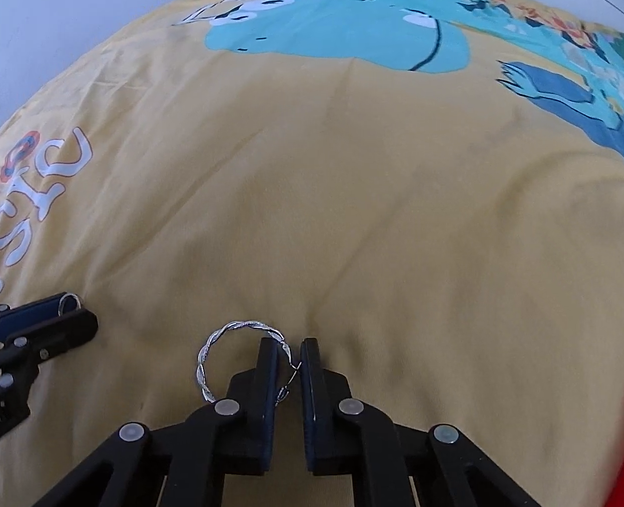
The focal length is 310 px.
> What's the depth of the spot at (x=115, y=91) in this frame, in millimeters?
256
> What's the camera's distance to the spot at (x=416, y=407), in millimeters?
102
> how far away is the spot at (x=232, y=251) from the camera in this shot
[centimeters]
14.3
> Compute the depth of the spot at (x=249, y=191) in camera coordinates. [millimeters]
159
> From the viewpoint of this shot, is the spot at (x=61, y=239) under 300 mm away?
Yes
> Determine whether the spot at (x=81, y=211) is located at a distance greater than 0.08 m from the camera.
Yes
